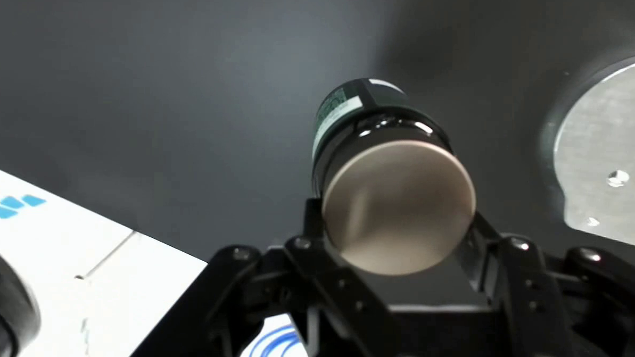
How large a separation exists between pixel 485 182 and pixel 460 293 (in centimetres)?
14.7

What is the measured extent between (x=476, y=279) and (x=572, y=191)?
0.941 ft

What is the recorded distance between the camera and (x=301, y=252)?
0.390 ft

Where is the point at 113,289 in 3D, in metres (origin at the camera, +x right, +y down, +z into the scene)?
(-0.230, 0.126, 0.441)

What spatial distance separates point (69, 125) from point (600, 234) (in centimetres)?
56.9

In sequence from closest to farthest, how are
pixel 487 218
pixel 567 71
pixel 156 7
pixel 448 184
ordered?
pixel 448 184
pixel 567 71
pixel 156 7
pixel 487 218

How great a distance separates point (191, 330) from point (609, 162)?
15.24 inches

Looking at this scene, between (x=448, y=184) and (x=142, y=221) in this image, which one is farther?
(x=142, y=221)

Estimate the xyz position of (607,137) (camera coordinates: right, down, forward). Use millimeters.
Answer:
(248, -36, 335)

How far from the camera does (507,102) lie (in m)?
0.35

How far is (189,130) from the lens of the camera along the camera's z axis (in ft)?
1.37

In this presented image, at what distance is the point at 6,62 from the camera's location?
41.8 cm

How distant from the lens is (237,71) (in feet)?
1.25

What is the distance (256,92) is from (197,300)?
1.035 feet

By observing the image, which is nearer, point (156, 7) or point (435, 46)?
point (435, 46)

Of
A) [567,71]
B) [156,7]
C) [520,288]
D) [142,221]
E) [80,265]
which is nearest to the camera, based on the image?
[520,288]

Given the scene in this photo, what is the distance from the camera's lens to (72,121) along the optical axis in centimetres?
43.8

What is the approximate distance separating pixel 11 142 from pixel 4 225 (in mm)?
99

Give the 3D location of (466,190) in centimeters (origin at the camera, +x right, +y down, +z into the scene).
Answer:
(5.4, 0.4, 14.3)

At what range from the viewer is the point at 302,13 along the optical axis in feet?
1.14

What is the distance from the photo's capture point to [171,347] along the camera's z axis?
81 millimetres

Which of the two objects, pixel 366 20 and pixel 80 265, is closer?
pixel 366 20

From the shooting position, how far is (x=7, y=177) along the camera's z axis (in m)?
0.48
